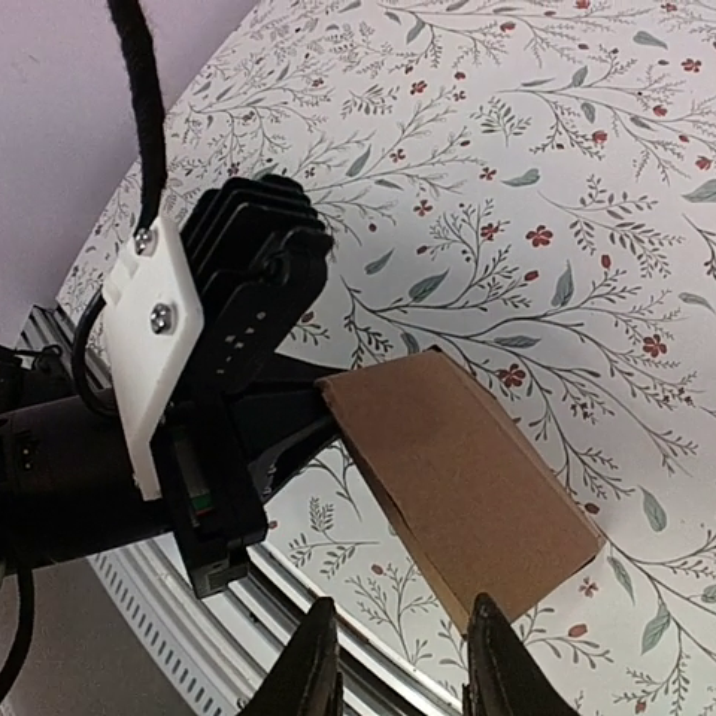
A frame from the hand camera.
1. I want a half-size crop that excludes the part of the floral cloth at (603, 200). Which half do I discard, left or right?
Right
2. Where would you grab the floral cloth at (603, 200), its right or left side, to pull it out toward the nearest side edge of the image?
Right
